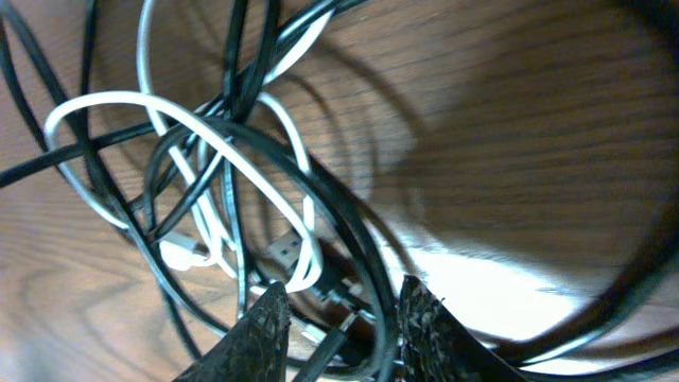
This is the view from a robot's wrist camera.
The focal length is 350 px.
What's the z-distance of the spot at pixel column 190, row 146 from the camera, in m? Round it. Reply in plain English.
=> The distance between the lens and the spot at pixel column 190, row 146 is 0.14 meters.
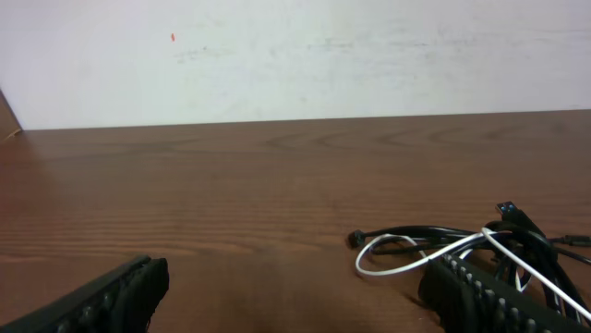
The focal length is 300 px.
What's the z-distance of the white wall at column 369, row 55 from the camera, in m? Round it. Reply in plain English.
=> The distance between the lens and the white wall at column 369, row 55 is 0.54 meters.
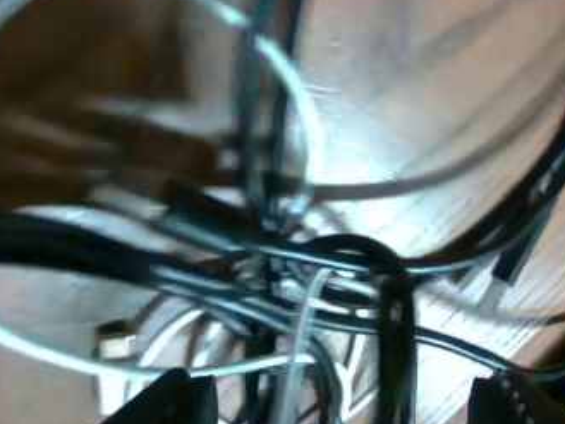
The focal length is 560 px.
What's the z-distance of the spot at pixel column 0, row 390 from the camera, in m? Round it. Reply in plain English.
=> The distance between the lens and the spot at pixel column 0, row 390 is 0.14 meters.
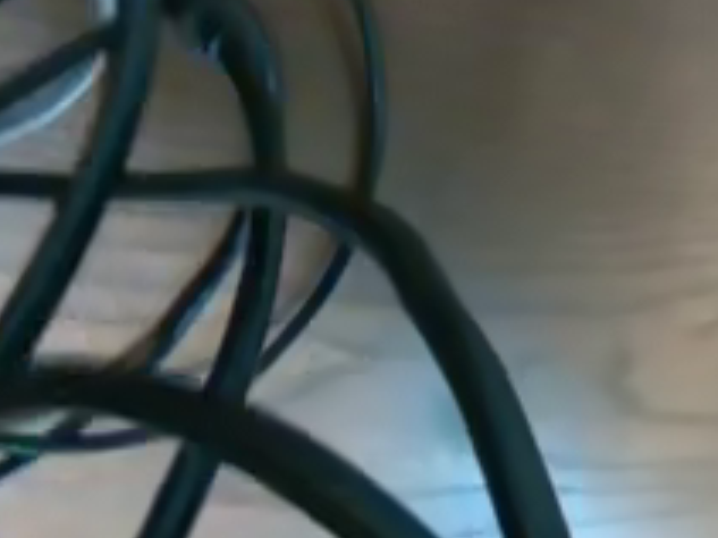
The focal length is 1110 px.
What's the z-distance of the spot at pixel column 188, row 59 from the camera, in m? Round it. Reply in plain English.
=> The distance between the lens and the spot at pixel column 188, row 59 is 0.25 meters.
